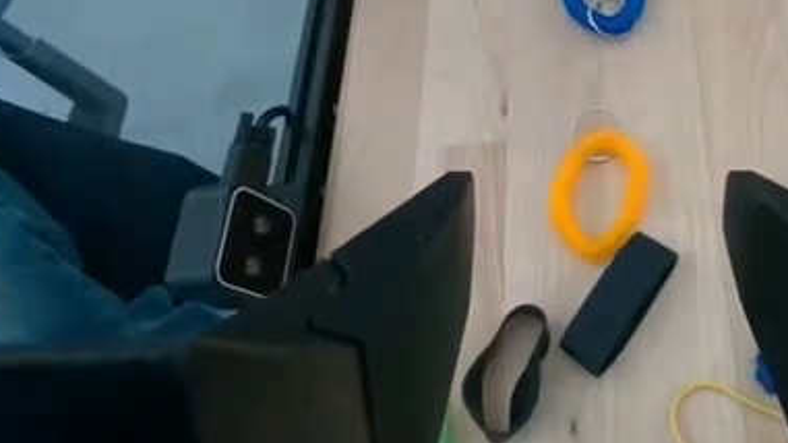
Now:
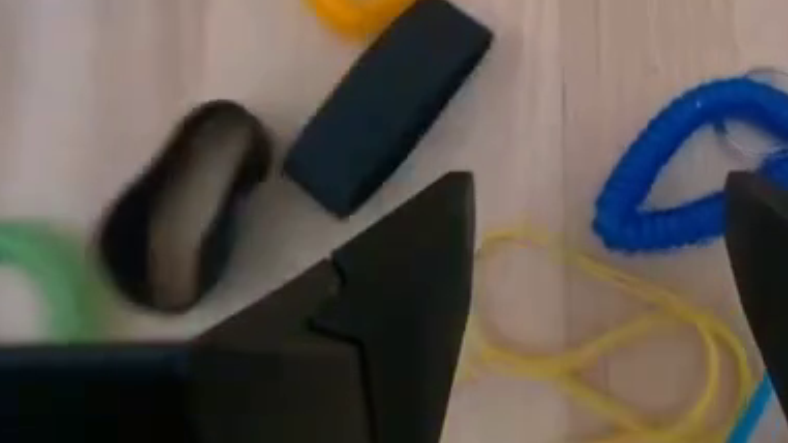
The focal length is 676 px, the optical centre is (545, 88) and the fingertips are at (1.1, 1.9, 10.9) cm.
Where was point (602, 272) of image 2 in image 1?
[767, 410]
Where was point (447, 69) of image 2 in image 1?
[653, 278]
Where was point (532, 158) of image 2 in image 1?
[711, 335]
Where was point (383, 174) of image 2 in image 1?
[619, 347]
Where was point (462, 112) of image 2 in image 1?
[663, 307]
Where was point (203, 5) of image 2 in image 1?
[505, 247]
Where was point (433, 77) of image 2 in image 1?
[645, 283]
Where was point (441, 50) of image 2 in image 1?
[649, 267]
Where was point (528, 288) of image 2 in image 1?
[718, 423]
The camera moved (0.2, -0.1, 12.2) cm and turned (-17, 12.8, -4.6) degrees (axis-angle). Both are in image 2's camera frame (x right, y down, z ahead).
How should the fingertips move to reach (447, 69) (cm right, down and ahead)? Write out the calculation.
Match in image 1: (653, 278)
Lens distortion: small
Corrected for the turn = (653, 278) rotated by (17, -12.8, 4.6) degrees = (492, 73)
Shift in x = 492 - 447 = 45 px
Pixels from centre = 492 - 545 = -53 px
Depth = (focal length * move right - pixels from centre * move ahead) / shift = (676 * 0.2 - (-53) * 12.2) / 45 = (135.2 - (-646.6)) / 45 = 781.8 / 45 = 17.4 cm
Right of the camera = (x - centre x) * depth / focal length = (447 - 545) * 17.4 / 676 = -2.5 cm
Down from the camera = (y - centre y) * depth / focal length = (69 - 88) * 17.4 / 676 = -0.5 cm
Offset = (right, down, depth) - fingertips = (-2.5, -0.5, 17.4) - (1.1, 1.9, 10.9) = (-3.6, -2.4, 6.5) cm
Between the fingers? no
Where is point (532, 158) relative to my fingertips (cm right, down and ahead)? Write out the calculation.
Match in image 1: (711, 335)
Lens distortion: small, but the shift is too small to rely on once the turn is undone
Estimated depth ~ 17.3 cm
Right of the camera = (x - centre x) * depth / focal length = (532 - 545) * 17.3 / 676 = -0.3 cm
Down from the camera = (y - centre y) * depth / focal length = (158 - 88) * 17.3 / 676 = 1.8 cm
Offset = (right, down, depth) - fingertips = (-0.3, 1.8, 17.3) - (1.1, 1.9, 10.9) = (-1.4, -0.1, 6.4) cm
Between the fingers? no
